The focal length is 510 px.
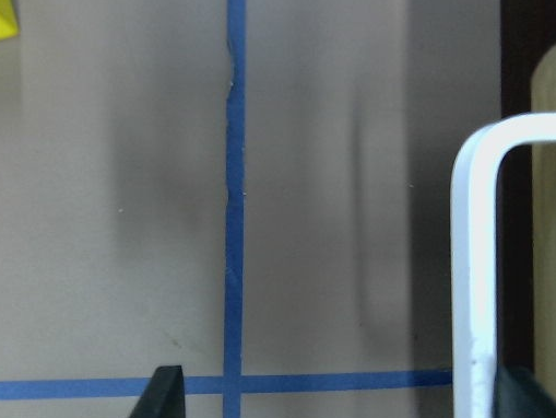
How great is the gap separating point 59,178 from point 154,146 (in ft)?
0.17

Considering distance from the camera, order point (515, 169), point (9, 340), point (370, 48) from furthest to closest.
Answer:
point (370, 48), point (9, 340), point (515, 169)

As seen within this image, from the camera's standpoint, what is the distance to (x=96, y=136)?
27.1 centimetres

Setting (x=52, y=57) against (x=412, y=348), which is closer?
(x=52, y=57)

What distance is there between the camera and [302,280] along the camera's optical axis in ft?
0.94

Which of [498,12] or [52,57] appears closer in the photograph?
[52,57]

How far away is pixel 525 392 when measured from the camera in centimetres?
12.6

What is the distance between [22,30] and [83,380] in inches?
7.34

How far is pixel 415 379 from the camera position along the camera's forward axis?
0.30 meters

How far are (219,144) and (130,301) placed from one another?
9.8cm

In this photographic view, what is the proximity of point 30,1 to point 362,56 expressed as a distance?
0.590ft

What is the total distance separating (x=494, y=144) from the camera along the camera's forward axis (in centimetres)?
14.5

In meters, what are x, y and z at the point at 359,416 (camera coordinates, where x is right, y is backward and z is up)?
(0.048, -0.292, -0.121)

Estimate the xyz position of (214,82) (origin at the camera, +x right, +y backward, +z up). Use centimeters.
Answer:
(-3.5, -27.9, 6.9)

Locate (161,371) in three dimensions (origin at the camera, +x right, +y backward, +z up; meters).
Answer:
(-0.033, -0.143, -0.046)

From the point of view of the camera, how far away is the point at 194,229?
279 mm

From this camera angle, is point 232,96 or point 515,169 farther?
point 232,96

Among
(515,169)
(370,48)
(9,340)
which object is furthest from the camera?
(370,48)

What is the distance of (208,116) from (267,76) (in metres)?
0.04

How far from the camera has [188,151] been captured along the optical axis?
27.8 cm

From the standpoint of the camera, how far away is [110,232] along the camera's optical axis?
0.27m

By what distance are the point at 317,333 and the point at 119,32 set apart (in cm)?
19.7

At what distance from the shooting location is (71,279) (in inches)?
10.64
